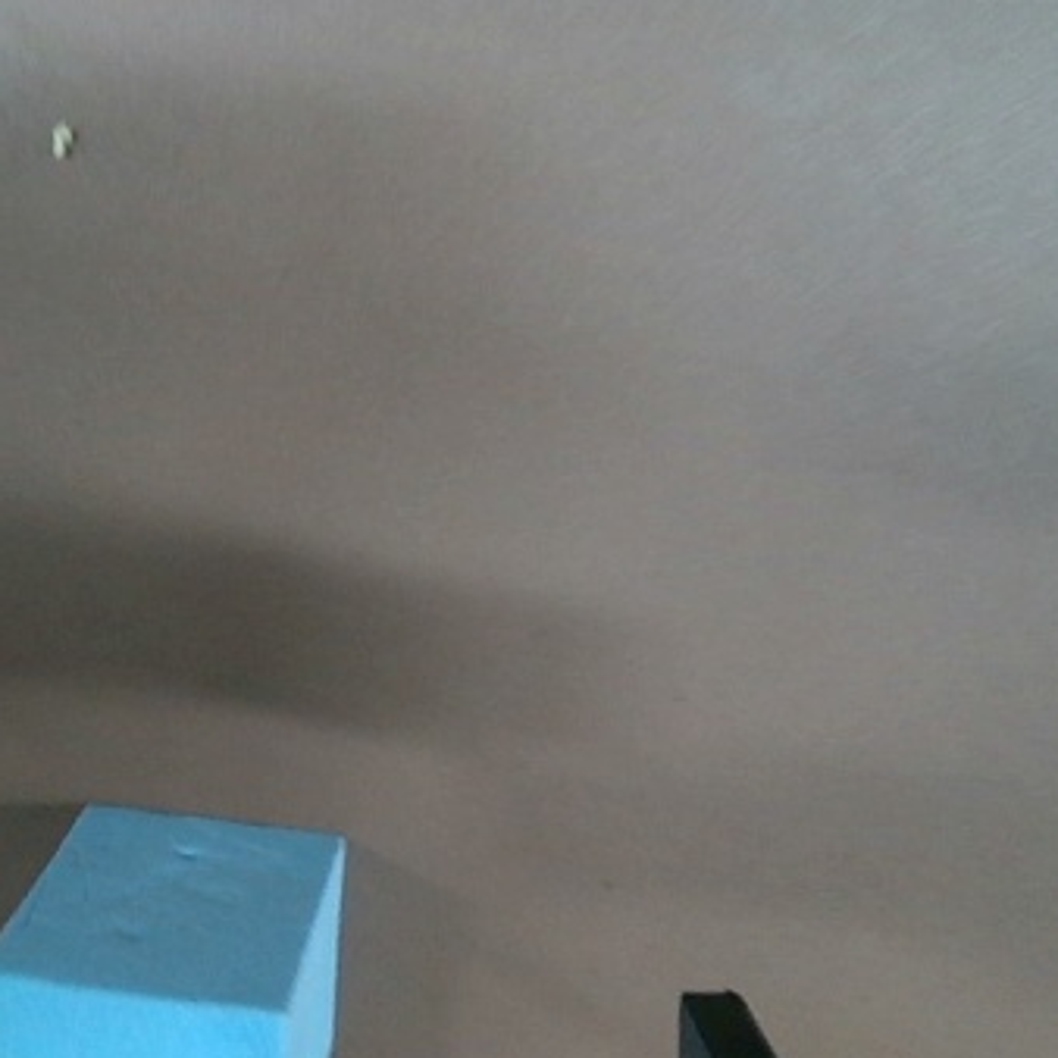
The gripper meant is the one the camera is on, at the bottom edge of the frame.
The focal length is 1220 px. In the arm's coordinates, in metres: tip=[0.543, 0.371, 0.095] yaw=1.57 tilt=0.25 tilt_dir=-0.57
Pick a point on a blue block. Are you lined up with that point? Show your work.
Blue block: at (158, 984)
Spot straight below the gripper: (411, 716)
Gap right in the image: about -0.037 m
Gap up in the image: about -0.025 m
Image right, in the arm's axes = (cos(yaw), sin(yaw)) = (cos(1.57), sin(1.57)) = (0.001, 1.000)
Image up, in the arm's axes = (-sin(yaw), cos(yaw)) = (-1.000, 0.001)
Move = gap right * image right + gap up * image up = -0.037 * (0.001, 1.000) + (-0.025) * (-1.000, 0.001) = (0.025, -0.037) m
New position = tip + move = (0.543, 0.371) + (0.025, -0.037) = (0.568, 0.334) m
Distance to move = sqrt(0.025^2 + (-0.037)^2) = 0.045 m
Lined up (within 0.02 m)? 0.045 >= 0.02, so no
